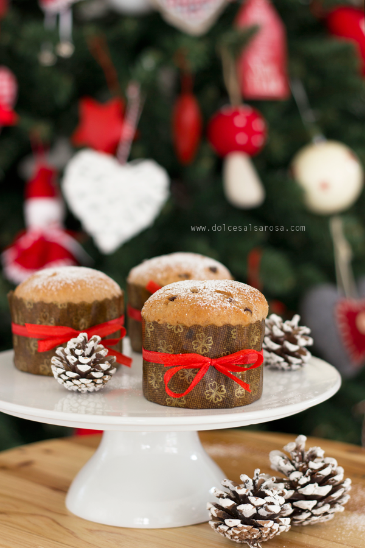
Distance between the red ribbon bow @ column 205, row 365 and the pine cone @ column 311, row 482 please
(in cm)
about 11.5 centimetres
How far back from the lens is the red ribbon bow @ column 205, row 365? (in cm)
about 51.0 centimetres
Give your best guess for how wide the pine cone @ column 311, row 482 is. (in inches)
about 2.2 inches
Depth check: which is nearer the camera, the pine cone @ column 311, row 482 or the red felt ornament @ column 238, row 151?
the pine cone
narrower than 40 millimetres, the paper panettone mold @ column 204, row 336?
no
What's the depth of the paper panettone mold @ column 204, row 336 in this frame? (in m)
about 0.513 metres
